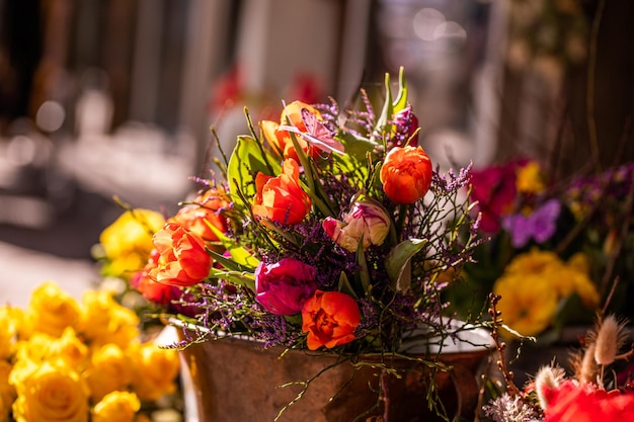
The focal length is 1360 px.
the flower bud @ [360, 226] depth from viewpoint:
116 cm
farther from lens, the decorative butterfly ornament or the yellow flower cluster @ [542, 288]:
the yellow flower cluster
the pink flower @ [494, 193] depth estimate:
166 cm
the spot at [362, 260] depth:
117 cm
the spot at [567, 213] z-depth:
180 cm
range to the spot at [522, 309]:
161 cm
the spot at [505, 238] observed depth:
174 cm
